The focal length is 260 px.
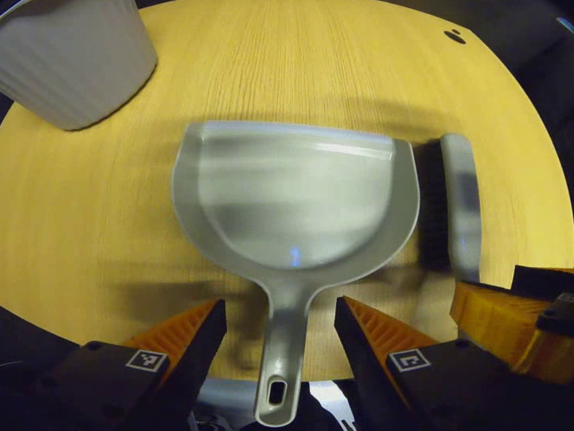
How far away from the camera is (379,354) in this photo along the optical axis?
0.078m

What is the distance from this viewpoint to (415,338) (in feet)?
0.278

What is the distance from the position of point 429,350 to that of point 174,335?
102 mm

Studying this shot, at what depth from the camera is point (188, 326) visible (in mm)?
99

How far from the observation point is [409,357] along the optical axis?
0.224ft

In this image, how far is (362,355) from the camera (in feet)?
0.296

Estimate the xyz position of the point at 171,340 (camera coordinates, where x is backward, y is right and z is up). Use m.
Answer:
(-0.085, -0.047, -0.059)

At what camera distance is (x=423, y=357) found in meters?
0.067

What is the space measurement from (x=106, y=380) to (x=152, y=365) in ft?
0.062

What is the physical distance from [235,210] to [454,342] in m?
0.146

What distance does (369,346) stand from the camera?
0.283ft

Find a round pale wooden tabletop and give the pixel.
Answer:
(277, 52)

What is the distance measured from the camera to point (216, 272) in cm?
16.6

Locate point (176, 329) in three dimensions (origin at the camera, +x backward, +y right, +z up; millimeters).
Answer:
(-95, -49, -58)
